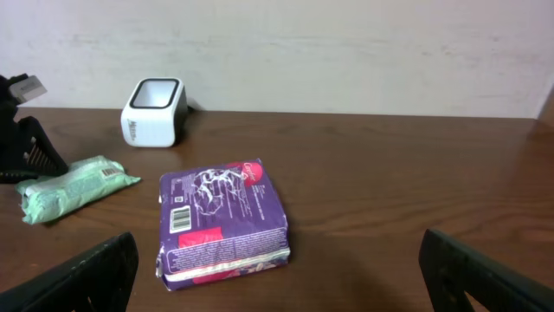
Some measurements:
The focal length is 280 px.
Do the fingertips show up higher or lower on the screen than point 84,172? The fingertips are lower in the image.
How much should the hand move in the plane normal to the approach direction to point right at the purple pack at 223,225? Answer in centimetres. In the end effector's frame, pointing the fingers straight at the purple pack at 223,225 calls for a shift of 4.4 cm left and 8.3 cm down.
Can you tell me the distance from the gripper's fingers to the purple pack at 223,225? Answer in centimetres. 15.3 cm from the fingertips.
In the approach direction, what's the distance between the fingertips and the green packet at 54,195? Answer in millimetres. That'd be 198 mm.
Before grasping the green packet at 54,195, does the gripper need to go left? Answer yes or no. yes
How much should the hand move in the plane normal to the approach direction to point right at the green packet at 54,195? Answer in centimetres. The gripper should go 25.4 cm left and 10.4 cm down.
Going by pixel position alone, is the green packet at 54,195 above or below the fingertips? In the 2D image, the green packet at 54,195 is above the fingertips.
